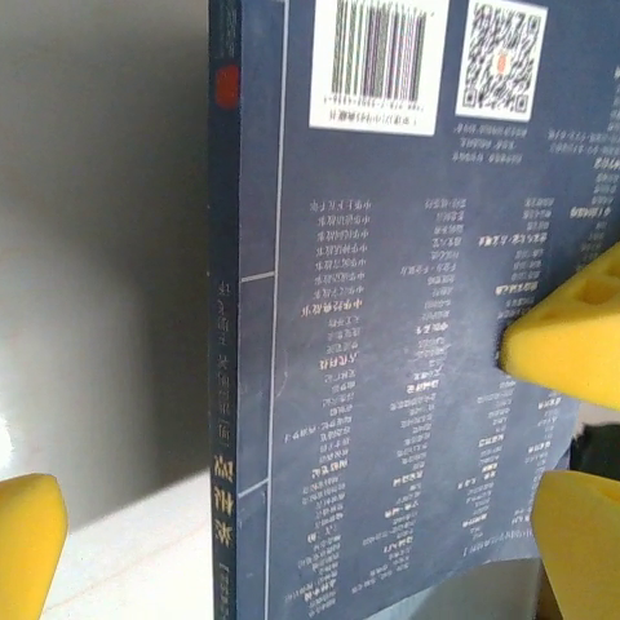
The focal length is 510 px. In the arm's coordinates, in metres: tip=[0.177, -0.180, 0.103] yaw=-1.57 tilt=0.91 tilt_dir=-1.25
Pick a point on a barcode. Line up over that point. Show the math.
Barcode: at (377, 54)
Spot straight below the gripper: (219, 463)
Gap right in the picture ≈ 0.024 m
Gap up in the picture ≈ 0.080 m
Picture right, in the arm's axes = (cos(yaw), sin(yaw)) = (cos(-1.57), sin(-1.57)) = (0.001, -1.000)
Picture up, in the arm's axes = (-sin(yaw), cos(yaw)) = (1.000, 0.001)
Move = gap right × picture right + gap up × picture up = 0.024 × (0.001, -1.000) + 0.080 × (1.000, 0.001) = (0.080, -0.024) m
Goal = tip + move = (0.177, -0.180) + (0.080, -0.024) = (0.257, -0.204) m
Length of the move = √(0.080² + (-0.024)²) = 0.084 m
Lined up already (within 0.02 m)? 0.084 ≥ 0.02, so no
